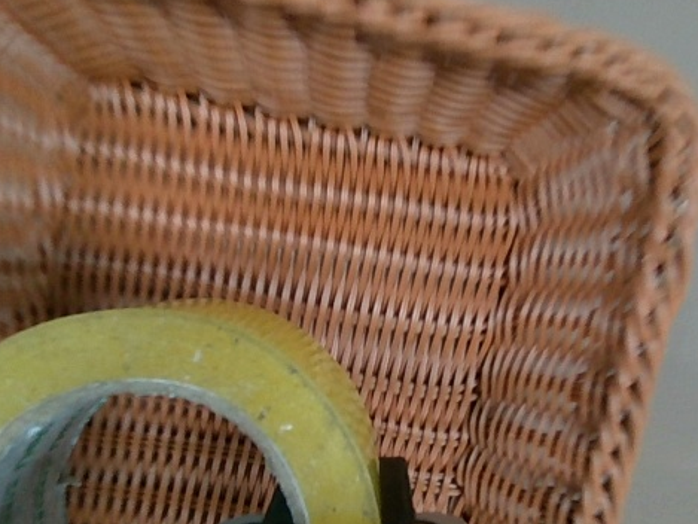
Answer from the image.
Prompt: From the camera's point of view, which is nearer: the spot at 548,26 or the spot at 685,338? Reply in plain English.
Response: Going with the spot at 548,26.

Prompt: For the spot at 320,180 and the spot at 122,390, whose distance to the camera is larger? Reply in plain English.
Response: Looks like the spot at 320,180.

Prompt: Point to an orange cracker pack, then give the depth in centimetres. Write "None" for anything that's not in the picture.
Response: None

